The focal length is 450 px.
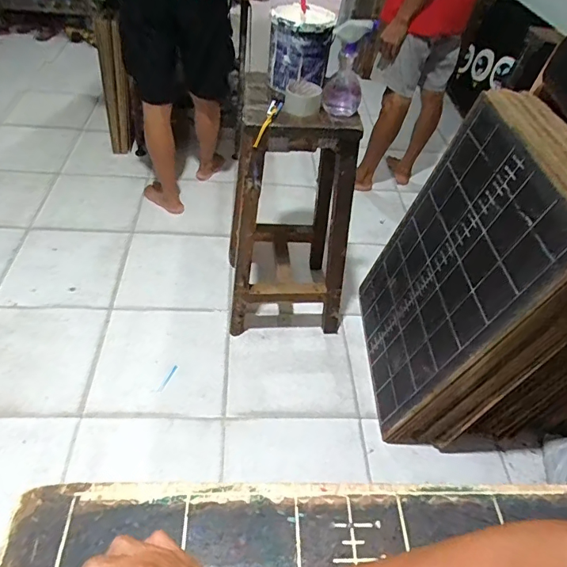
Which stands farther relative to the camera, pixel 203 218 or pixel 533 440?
pixel 203 218

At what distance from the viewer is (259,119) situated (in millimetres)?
1081

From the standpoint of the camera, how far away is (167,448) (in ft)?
4.067

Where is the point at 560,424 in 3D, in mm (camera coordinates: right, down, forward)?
(797, 407, 1294)

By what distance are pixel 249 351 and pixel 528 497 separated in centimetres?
109.6

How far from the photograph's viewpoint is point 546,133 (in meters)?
1.024

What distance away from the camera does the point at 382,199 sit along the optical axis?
2.179 m

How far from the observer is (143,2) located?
1.533 meters

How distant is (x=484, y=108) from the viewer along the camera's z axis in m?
1.076

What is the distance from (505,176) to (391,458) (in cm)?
81.5

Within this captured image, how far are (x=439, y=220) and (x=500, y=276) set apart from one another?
0.365 m

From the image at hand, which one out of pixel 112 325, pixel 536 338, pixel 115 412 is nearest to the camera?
pixel 536 338

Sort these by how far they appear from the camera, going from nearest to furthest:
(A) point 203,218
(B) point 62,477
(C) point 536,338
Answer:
(C) point 536,338, (B) point 62,477, (A) point 203,218

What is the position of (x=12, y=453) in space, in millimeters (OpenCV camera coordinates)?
(-713, 446, 1181)

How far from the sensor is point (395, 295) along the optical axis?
1412mm

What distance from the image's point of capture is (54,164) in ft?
7.011

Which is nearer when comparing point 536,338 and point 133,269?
point 536,338

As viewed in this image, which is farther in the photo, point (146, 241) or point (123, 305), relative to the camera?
point (146, 241)

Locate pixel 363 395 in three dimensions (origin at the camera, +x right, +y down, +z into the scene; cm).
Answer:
(24.7, 34.8, 139.3)

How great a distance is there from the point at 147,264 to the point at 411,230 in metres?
0.966

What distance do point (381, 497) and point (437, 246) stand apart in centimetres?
91.5

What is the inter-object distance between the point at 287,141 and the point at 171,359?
0.764 metres

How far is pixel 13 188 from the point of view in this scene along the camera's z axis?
2.058 meters
